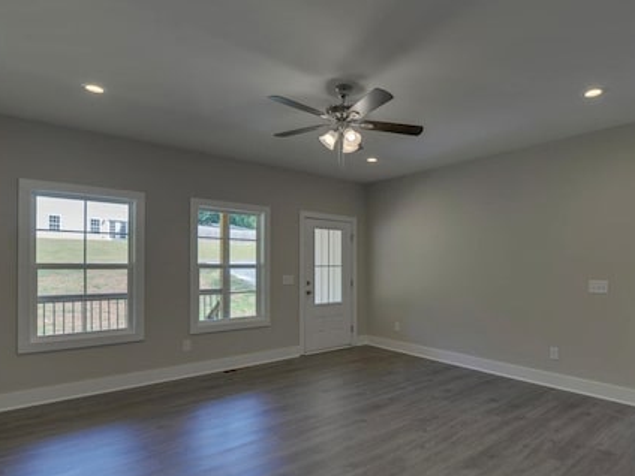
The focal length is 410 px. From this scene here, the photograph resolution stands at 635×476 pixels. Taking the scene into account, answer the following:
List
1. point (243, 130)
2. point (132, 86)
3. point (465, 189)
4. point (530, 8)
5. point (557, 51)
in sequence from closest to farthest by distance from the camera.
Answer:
point (530, 8) → point (557, 51) → point (132, 86) → point (243, 130) → point (465, 189)

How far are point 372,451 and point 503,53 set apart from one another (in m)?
2.87

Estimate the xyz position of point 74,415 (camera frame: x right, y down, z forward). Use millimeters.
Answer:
(-2128, 1591, 3816)

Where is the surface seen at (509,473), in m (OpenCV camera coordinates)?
(1.25, 1.53, 2.40)

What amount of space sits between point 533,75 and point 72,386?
16.6 ft

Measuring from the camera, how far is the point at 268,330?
567 centimetres

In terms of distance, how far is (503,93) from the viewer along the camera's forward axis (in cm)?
316

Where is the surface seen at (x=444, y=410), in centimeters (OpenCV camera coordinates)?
(117, 159, 352)

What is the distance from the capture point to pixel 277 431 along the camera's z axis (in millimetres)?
3228

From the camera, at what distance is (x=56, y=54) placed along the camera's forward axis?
118 inches

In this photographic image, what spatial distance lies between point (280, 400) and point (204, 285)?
6.31 ft

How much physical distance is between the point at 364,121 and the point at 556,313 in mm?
2994

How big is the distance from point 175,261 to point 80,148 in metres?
1.48

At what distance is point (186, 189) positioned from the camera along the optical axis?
5.15m

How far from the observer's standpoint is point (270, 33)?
254 cm

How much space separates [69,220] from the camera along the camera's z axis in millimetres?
4528

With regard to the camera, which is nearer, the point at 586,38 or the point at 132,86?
the point at 586,38

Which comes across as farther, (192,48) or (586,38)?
(192,48)

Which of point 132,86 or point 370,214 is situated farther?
point 370,214

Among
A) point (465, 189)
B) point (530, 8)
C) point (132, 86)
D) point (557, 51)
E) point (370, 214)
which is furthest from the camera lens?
point (370, 214)

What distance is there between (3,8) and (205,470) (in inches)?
115

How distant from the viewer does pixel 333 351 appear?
6.19 metres

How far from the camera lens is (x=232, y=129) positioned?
14.2ft
